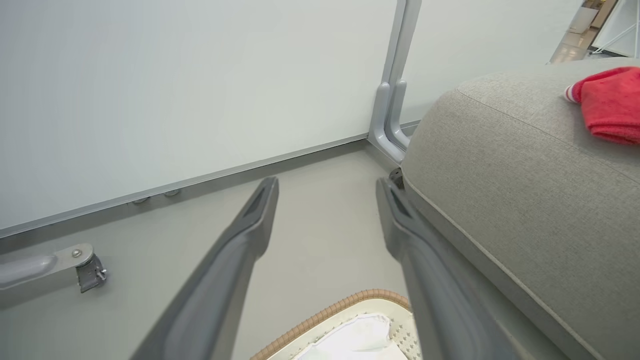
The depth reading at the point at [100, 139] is 17.8 in.
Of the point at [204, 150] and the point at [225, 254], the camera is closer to the point at [225, 254].
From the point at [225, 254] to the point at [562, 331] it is 20.6 in.
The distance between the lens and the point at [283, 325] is 16.9 in.
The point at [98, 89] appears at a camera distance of 15.9 in.
